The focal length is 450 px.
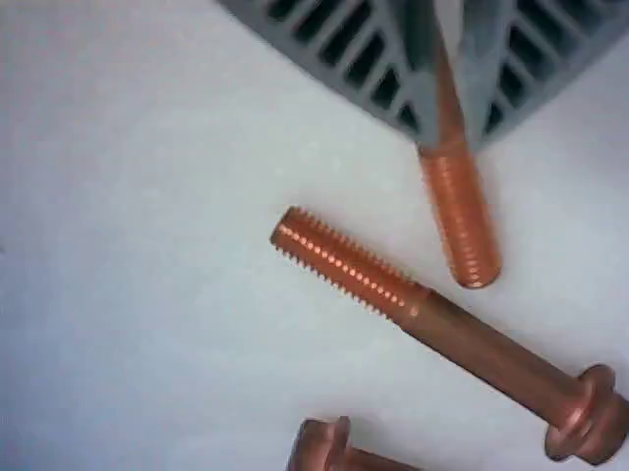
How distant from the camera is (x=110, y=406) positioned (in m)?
0.146

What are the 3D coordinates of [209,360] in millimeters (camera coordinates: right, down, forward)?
(-33, 45, 155)

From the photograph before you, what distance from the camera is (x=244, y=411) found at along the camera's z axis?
151mm

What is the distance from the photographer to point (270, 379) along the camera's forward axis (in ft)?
0.511

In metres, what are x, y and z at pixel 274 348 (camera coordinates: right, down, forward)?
(-0.010, 0.042, 0.159)

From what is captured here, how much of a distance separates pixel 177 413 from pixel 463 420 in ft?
0.326

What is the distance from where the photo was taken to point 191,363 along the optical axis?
6.06 inches

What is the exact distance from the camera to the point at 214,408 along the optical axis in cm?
15.0

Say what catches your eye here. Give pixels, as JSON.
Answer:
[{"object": "copper bolt", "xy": [461, 217]}]

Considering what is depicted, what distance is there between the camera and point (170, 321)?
157 mm

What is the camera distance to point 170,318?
0.158 metres

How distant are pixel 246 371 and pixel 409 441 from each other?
0.061m

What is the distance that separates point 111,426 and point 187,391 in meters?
0.025

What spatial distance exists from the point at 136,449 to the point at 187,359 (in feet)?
0.101

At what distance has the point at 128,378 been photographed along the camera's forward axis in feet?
0.491
